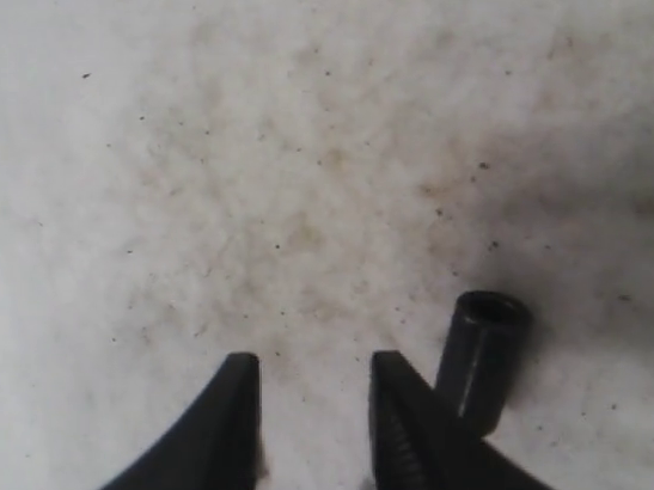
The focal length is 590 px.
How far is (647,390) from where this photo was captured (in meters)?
0.136

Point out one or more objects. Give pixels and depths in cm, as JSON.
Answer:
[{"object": "black sleeve", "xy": [482, 354], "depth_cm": 14.3}]

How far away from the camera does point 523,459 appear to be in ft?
0.528

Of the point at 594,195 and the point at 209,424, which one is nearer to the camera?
the point at 209,424

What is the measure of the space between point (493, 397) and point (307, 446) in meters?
0.090

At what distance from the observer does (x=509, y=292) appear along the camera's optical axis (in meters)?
0.148

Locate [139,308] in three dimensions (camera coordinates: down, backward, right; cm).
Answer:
(2.8, -25.4, -8.1)

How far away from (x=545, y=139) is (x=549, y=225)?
0.020 metres

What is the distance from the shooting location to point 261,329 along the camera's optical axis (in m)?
0.210

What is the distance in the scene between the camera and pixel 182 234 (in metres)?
0.220

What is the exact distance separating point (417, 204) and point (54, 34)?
0.168 meters

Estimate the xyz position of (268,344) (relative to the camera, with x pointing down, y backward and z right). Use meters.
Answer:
(0.036, -0.209, -0.021)

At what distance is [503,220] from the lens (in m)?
0.143

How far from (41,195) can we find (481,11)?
22.4 cm

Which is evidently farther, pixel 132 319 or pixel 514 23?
pixel 132 319

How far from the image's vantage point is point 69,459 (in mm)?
349

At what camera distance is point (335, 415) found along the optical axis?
20.0 centimetres
